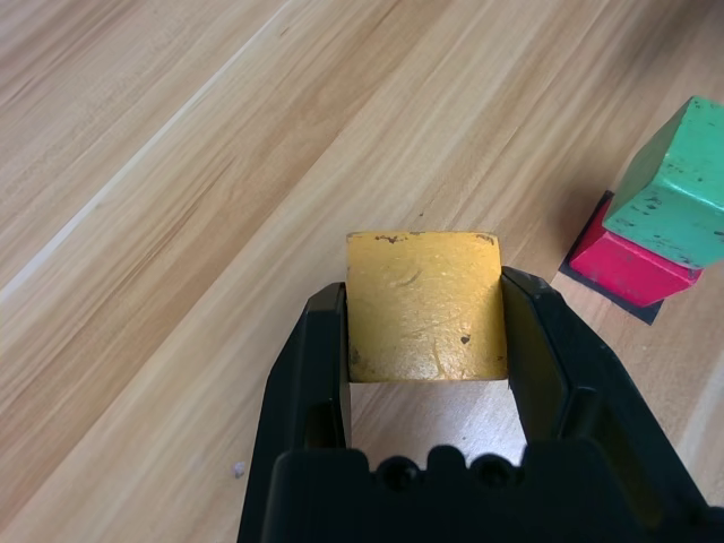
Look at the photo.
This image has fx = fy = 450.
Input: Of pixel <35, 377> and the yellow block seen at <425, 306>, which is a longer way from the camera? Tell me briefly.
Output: That's pixel <35, 377>.
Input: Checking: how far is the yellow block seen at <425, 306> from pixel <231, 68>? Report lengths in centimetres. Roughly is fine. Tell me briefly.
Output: Best guess: 23 centimetres.
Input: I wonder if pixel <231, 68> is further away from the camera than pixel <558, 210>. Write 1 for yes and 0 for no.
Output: 1
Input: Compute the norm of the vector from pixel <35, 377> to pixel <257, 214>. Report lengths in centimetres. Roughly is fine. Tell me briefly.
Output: It's about 13 centimetres.
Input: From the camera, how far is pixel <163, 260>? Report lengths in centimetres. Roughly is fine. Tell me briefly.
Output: I'd say 23 centimetres.
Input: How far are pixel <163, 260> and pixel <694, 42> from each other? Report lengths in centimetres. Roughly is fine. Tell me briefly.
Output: Approximately 33 centimetres.
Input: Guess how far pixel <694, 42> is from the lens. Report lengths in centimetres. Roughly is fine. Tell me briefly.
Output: I'd say 26 centimetres.
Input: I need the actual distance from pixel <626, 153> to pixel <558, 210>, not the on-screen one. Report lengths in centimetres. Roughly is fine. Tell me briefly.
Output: Close to 5 centimetres.
